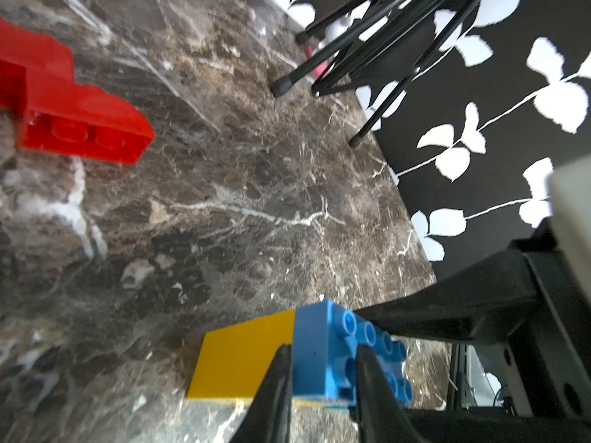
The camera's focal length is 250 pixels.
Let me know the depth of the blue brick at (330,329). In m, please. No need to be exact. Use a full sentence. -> The z-distance from the camera to the blue brick is 0.09 m.
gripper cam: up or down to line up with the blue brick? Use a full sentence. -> In the wrist camera image, pointing straight at the blue brick requires the gripper to move up.
